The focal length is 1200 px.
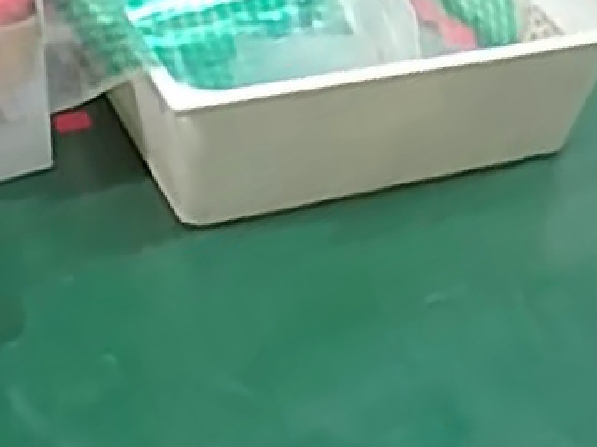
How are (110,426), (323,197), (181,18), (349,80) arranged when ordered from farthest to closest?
(181,18) → (323,197) → (349,80) → (110,426)

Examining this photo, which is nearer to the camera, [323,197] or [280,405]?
[280,405]

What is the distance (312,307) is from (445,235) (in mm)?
125

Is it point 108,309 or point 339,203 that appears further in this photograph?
point 339,203

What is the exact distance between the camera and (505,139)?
86.5 centimetres

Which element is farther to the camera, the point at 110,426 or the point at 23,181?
the point at 23,181

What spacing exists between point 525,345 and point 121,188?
0.936 feet

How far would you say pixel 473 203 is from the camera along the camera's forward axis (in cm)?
85.0

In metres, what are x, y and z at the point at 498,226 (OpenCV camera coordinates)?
(0.137, 0.002, 0.828)

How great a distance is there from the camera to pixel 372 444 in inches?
26.18

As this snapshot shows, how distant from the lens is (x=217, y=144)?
73.4cm

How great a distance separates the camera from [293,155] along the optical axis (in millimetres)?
771

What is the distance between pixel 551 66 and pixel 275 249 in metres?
0.23

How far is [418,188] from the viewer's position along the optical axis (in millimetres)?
848

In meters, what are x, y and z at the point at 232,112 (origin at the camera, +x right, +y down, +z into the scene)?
(-0.039, -0.066, 0.717)

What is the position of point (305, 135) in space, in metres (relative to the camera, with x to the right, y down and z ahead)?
(0.004, -0.055, 0.759)

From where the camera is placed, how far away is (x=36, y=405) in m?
0.66

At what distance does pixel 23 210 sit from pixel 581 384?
37.0cm

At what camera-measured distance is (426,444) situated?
671 mm

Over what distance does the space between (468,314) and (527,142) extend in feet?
0.60

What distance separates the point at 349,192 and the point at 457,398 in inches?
7.28

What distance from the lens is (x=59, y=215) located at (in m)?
0.79

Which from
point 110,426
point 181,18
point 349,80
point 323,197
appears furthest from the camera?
point 181,18
